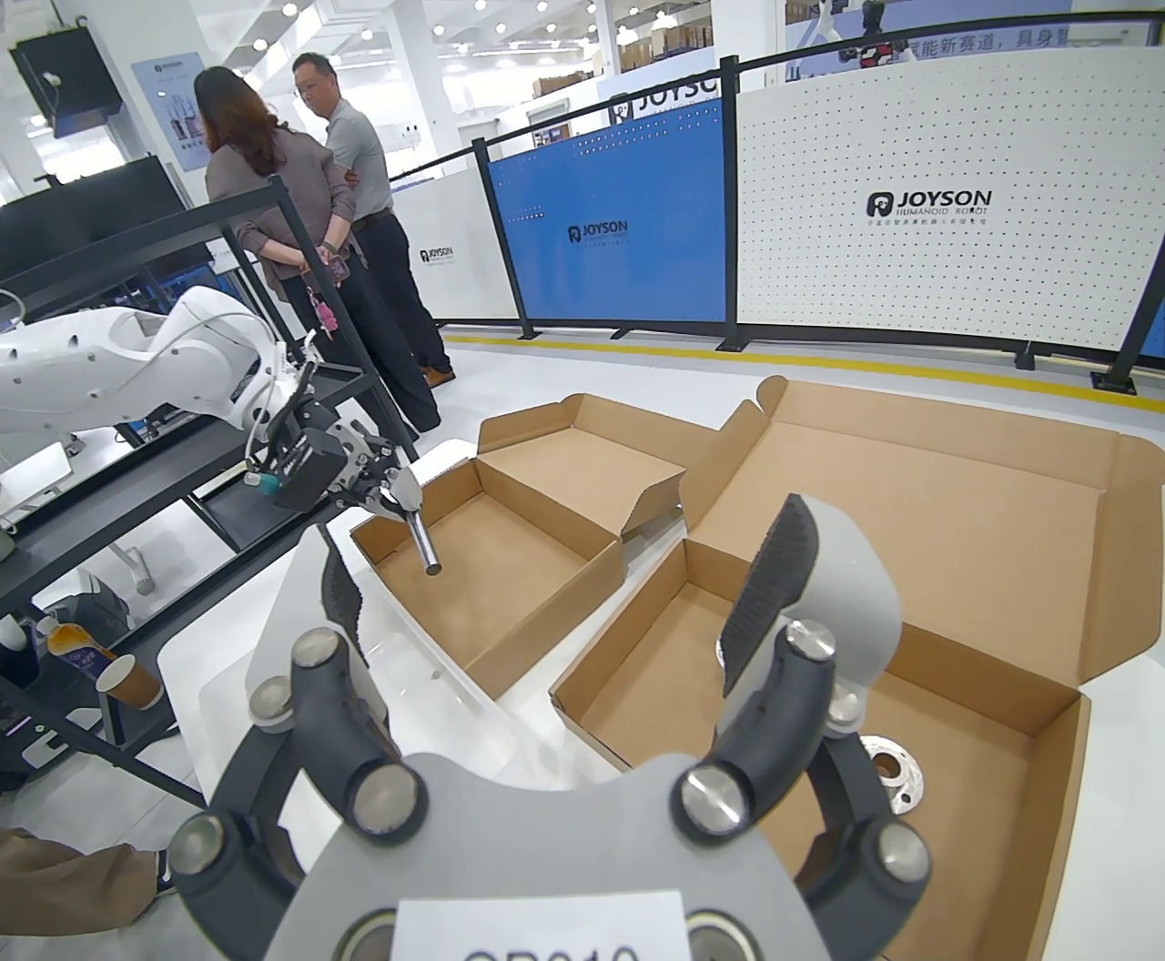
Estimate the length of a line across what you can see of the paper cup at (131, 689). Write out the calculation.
True span: about 9.3 cm
Edge pixels: (108, 666), (149, 707)
Apparent span = sqrt((149 - 108)^2 + (707 - 666)^2) = 58 px
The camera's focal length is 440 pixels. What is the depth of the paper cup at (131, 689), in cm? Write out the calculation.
Depth = focal length * true span / apparent span = 440 * 9.3 / 58 = 70.6 cm
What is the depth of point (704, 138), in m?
1.725
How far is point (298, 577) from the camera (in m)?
0.094
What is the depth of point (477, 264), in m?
2.854
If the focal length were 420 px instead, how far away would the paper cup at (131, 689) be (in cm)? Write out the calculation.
Depth = focal length * true span / apparent span = 420 * 9.3 / 58 = 67.3 cm
